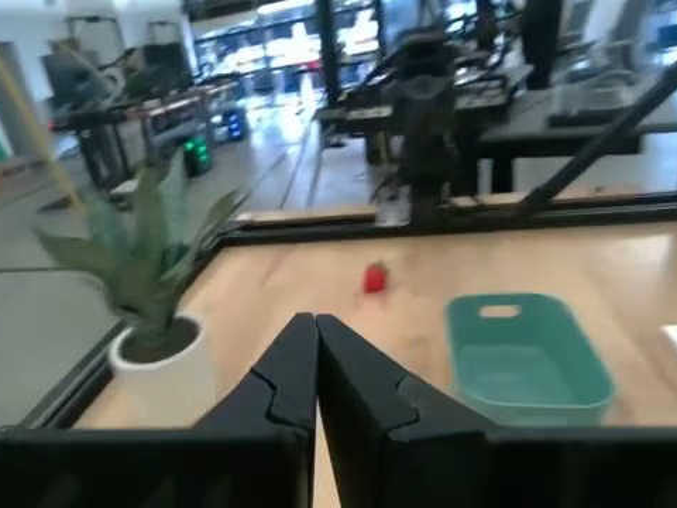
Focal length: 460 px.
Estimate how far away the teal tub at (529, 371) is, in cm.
40.6
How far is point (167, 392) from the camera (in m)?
0.42
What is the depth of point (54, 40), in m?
4.59
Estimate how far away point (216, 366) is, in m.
0.51
